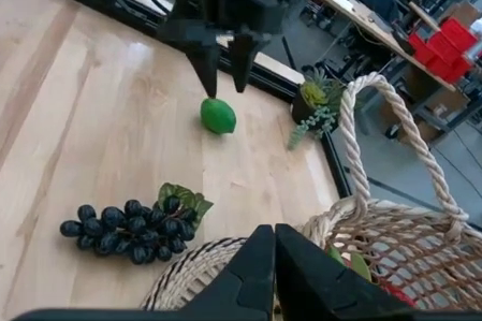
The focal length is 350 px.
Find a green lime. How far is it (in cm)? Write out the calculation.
Location: (219, 120)
Endpoints: (201, 115), (235, 115)
Size in pixels = 235 - 201 = 34 px
Physical size ≈ 5.5 cm
Depth = focal length * physical size / size in pixels = 350 * 5.5 / 34 = 56.6 cm
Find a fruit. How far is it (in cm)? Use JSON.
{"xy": [71, 229], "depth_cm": 32.9}
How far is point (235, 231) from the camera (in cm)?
47.3
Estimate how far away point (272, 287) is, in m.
0.068
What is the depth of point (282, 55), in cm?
308.7
